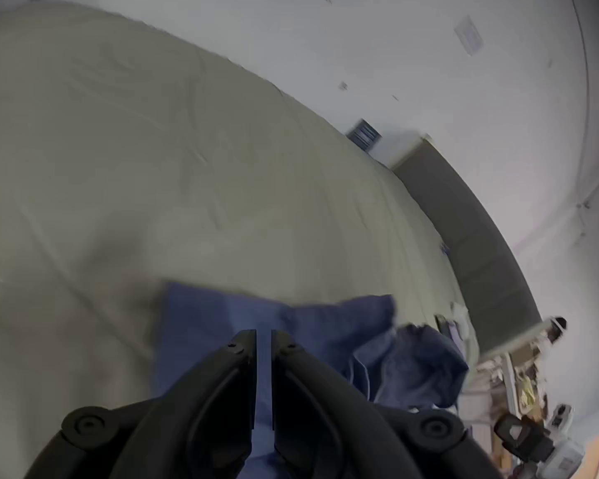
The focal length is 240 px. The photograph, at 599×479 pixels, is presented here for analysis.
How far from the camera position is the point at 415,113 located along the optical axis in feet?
3.850

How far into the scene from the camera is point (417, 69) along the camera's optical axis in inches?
37.12

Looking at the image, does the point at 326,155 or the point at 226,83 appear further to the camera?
the point at 326,155

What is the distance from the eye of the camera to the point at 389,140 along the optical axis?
1313 mm

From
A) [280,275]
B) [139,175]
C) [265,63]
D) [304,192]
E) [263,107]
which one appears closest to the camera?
[139,175]

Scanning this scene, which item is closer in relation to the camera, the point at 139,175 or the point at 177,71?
the point at 139,175

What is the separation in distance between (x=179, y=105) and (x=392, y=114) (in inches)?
49.57

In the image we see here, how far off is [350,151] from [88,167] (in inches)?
30.20

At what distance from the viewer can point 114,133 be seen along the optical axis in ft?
0.557

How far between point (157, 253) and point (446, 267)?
102.9cm

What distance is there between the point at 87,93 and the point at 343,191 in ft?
1.563

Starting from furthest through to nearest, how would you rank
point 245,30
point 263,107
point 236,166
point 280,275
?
point 245,30 → point 263,107 → point 236,166 → point 280,275

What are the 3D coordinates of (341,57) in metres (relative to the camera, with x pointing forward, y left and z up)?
(0.869, -0.224, 0.828)

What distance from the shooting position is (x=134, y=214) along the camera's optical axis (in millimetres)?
156

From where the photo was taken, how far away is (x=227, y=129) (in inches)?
12.24

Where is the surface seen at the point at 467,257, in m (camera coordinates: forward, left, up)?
(0.855, -0.721, -0.084)

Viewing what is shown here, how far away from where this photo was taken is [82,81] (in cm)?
15.7

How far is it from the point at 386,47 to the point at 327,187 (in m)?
0.976

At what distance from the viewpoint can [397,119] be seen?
119.9 cm

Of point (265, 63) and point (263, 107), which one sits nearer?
point (263, 107)

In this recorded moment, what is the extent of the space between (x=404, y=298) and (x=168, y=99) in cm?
54.1

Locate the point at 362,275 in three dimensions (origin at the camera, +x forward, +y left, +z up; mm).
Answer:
(367, -102, -57)

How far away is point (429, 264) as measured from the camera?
2.414ft
